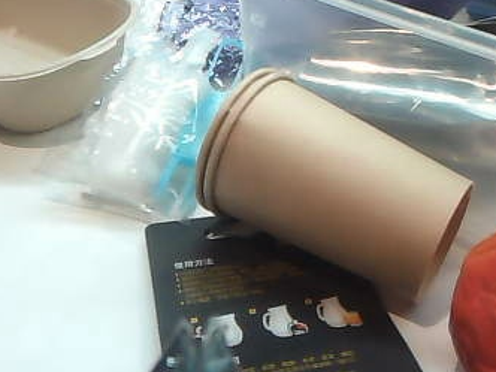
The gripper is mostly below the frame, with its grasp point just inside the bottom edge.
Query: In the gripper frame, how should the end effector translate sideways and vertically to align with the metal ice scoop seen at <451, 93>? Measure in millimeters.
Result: right by 85 mm; down by 61 mm
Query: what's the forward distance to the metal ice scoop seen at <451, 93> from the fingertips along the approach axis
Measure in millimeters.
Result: about 184 mm
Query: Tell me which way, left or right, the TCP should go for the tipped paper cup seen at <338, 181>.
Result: right
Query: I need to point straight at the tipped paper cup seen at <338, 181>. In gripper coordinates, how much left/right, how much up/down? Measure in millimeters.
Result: right by 35 mm; down by 78 mm
